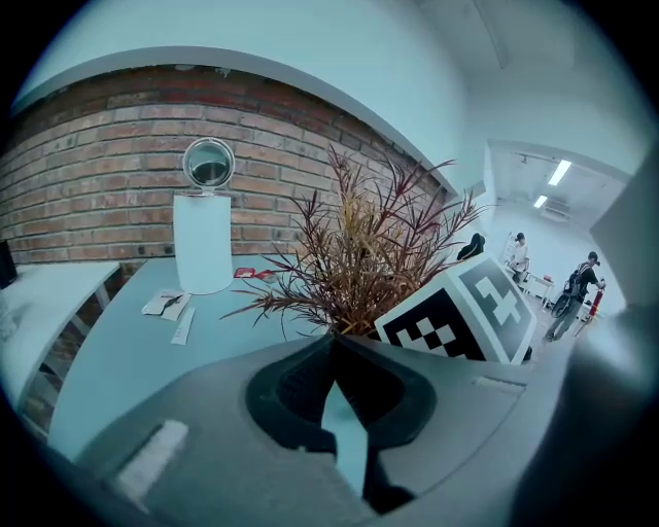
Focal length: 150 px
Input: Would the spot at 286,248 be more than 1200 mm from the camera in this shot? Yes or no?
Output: No
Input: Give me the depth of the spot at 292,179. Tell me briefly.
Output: About 543 mm.
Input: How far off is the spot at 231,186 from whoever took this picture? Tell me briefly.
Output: I'd estimate 437 mm.
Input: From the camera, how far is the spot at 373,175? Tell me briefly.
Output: Around 737 mm.
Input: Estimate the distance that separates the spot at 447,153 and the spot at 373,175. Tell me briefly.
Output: About 759 mm, straight-line.
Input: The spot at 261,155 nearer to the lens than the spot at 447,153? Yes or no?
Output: Yes
